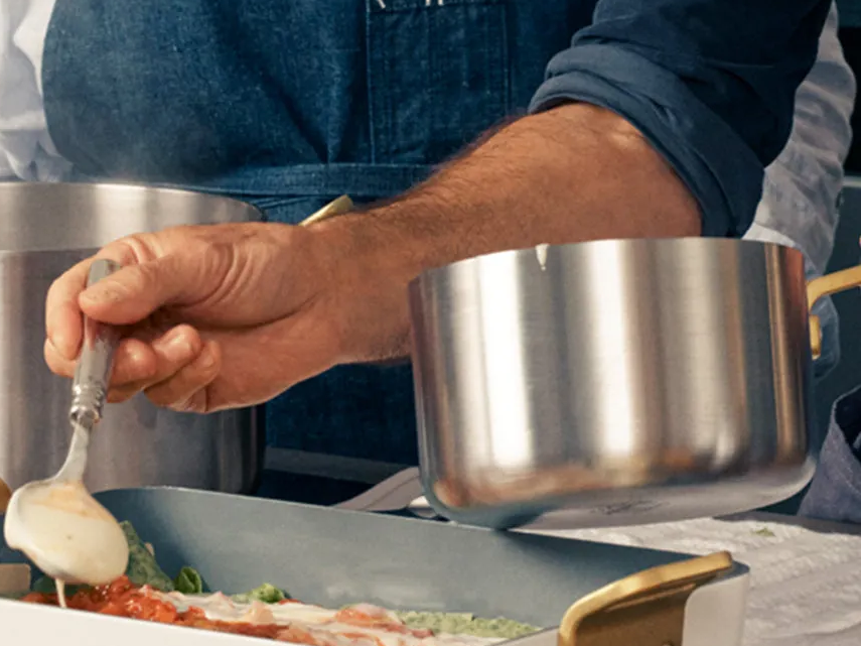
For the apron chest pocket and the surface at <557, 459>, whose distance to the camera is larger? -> apron chest pocket
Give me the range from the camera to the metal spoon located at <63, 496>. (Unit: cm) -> 137
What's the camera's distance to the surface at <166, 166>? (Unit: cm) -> 226
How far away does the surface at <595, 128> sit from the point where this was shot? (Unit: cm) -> 191
